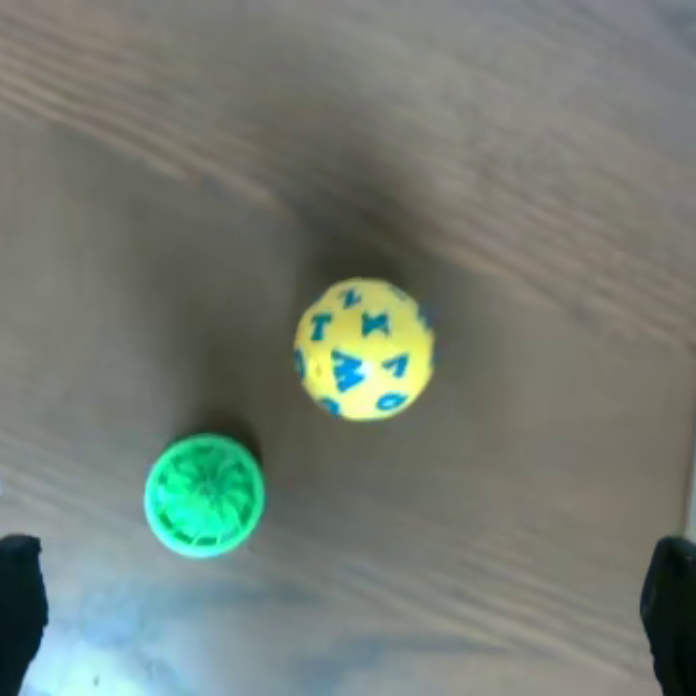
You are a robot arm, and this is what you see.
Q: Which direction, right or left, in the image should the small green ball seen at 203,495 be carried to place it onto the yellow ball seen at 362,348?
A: Right.
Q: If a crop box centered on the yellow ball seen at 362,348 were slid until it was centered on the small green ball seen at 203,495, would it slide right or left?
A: Left.
